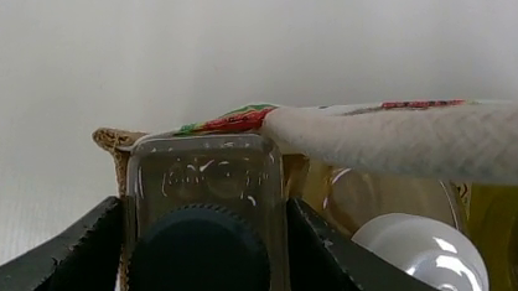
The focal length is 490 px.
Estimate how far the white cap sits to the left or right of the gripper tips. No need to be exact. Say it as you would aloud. right by two inches
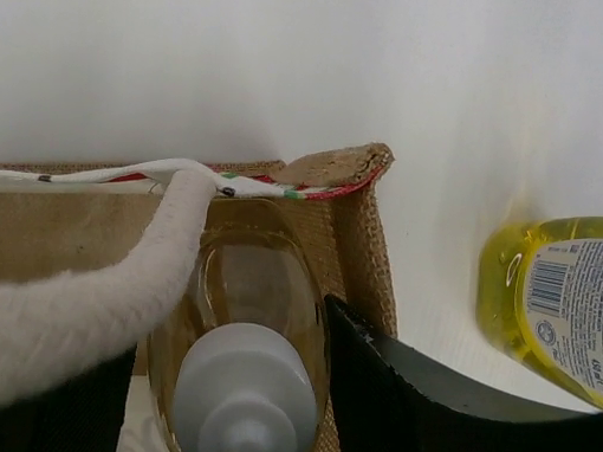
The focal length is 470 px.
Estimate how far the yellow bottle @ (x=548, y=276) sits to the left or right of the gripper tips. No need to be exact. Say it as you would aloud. right by six inches
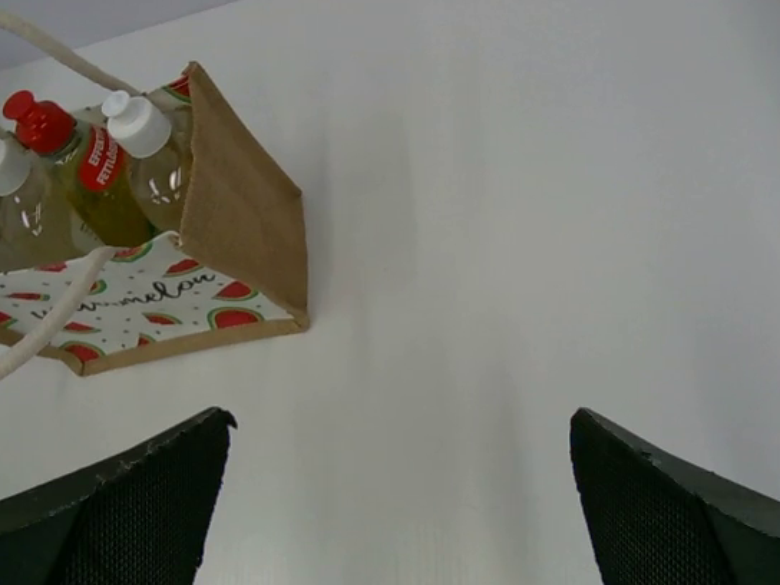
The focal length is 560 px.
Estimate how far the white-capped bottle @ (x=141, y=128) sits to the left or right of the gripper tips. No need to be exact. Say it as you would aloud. left by six inches
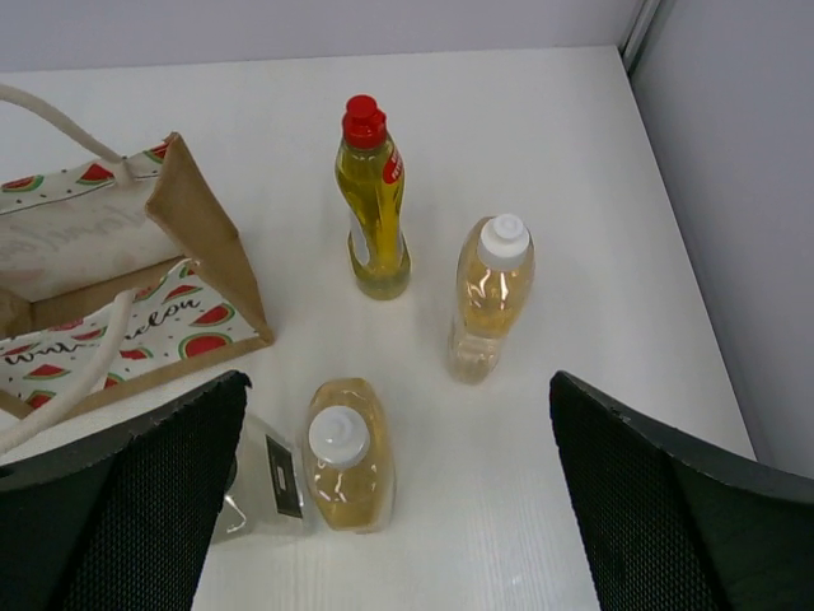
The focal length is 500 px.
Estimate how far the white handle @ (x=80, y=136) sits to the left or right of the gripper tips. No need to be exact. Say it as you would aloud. left by eight inches
